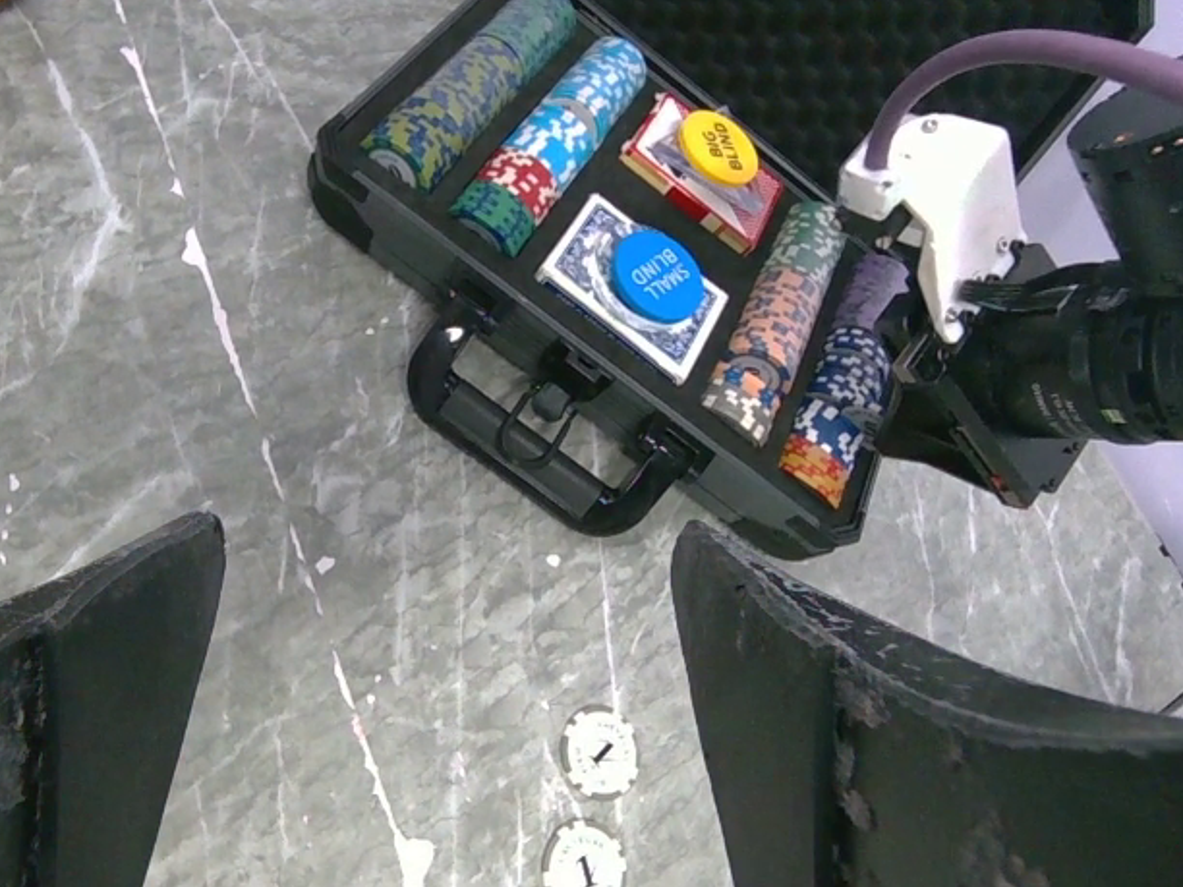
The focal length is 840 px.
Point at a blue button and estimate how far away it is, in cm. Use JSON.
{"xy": [658, 273], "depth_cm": 40.5}
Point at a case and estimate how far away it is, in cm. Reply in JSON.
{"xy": [783, 41], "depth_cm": 51.3}
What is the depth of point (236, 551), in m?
0.353
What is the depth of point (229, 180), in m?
0.422
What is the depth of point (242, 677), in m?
0.335
